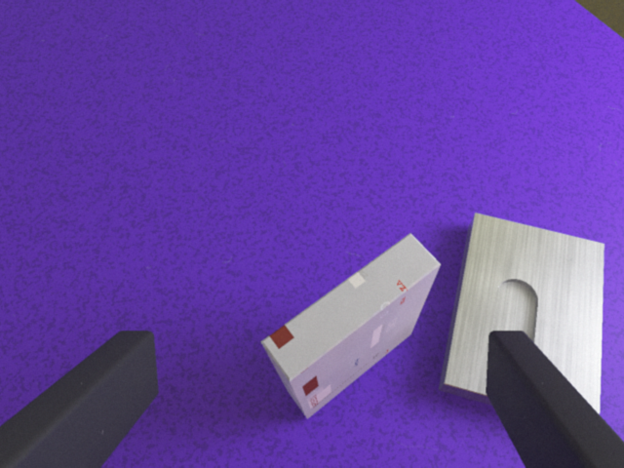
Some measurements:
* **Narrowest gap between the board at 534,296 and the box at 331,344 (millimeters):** 24 millimetres
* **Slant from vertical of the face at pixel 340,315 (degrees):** 90 deg
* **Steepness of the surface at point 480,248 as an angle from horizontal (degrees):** 0 deg
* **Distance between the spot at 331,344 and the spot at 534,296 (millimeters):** 169 millimetres
